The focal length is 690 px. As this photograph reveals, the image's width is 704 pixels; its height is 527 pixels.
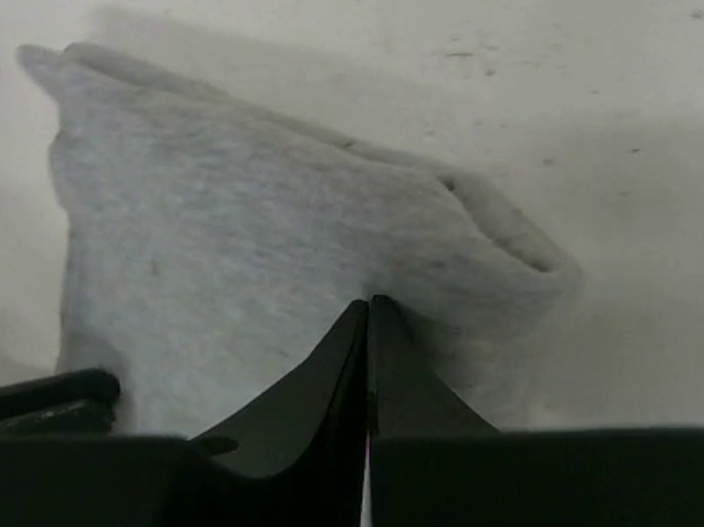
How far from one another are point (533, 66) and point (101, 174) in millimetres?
151

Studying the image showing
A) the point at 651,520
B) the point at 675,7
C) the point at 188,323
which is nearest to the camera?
the point at 651,520

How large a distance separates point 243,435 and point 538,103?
0.333 ft

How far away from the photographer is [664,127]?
5.17 inches

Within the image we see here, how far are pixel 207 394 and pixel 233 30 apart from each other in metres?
0.11

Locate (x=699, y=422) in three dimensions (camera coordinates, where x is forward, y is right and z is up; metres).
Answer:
(0.138, 0.072, -0.033)

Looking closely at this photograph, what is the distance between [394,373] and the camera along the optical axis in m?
0.10

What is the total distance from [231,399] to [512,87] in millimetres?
129

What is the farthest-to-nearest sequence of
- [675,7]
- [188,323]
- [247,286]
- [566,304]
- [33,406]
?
[33,406] > [188,323] > [247,286] > [566,304] > [675,7]

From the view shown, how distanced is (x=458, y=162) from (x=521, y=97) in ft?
0.07

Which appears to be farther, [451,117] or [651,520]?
[451,117]

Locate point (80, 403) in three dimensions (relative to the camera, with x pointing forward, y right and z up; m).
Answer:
(0.236, -0.091, -0.046)

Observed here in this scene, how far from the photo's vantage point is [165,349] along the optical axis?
0.23 m

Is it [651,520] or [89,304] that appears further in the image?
[89,304]

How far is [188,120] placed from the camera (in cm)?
19.9

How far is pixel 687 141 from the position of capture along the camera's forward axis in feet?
0.42

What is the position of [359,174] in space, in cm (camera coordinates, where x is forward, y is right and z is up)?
(16.6, 0.2, 2.2)

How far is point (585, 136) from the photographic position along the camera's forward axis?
0.465 feet

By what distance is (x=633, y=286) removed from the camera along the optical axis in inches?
5.57

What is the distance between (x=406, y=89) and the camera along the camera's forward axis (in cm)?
16.7

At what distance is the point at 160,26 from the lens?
221 millimetres

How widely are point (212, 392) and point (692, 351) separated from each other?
5.68 inches

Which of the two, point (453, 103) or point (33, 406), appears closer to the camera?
point (453, 103)
